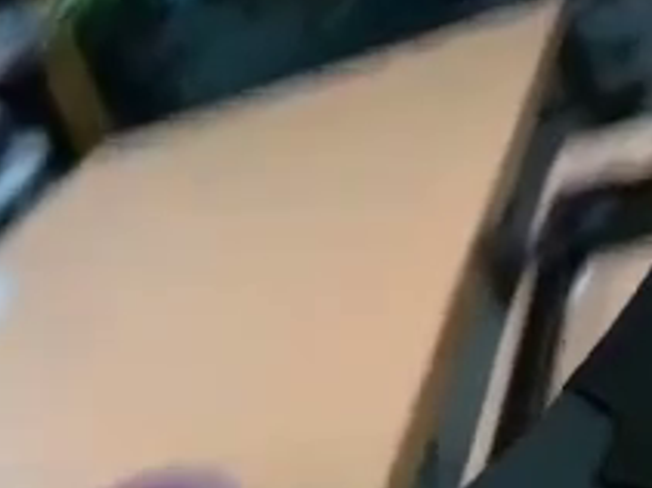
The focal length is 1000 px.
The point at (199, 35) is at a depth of 2318 mm.
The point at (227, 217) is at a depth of 1171 mm.
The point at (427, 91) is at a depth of 1222 mm.
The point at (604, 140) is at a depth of 827 mm.
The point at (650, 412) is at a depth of 68 mm.
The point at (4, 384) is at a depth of 1059 mm.
